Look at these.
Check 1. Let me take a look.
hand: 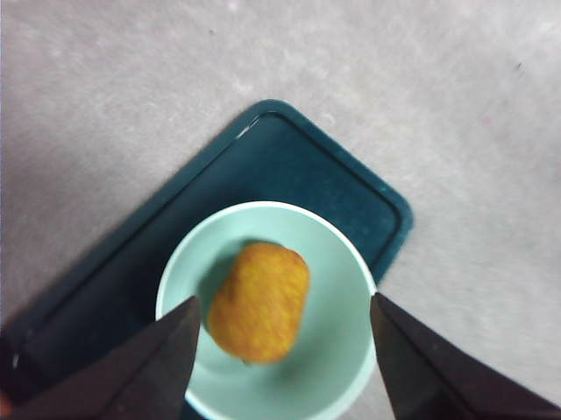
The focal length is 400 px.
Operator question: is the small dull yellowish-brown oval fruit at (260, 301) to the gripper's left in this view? yes
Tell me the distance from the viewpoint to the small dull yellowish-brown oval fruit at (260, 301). roughly 8.8 inches
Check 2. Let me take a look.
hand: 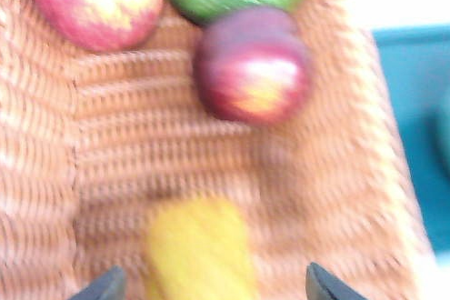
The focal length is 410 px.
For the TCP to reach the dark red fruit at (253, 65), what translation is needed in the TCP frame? right 0.7 inches, up 2.0 inches and forward 4.1 inches
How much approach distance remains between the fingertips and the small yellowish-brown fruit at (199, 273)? roughly 1.9 inches
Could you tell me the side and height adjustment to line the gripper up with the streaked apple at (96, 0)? left 2.4 inches and up 3.2 inches
